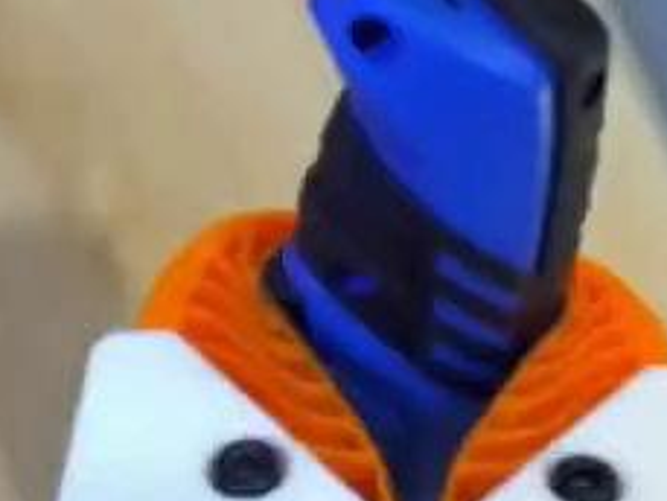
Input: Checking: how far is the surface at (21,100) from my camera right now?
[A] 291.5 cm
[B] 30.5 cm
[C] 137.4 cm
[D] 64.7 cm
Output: B
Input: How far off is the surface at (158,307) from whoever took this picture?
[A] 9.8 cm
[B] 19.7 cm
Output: B
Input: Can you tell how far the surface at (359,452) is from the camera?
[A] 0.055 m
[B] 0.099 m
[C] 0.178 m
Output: C
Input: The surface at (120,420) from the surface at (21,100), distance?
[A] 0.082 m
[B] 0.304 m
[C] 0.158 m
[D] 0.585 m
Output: C
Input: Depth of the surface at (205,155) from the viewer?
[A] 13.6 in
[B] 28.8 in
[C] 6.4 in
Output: A
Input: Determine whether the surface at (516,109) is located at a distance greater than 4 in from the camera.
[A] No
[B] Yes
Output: B
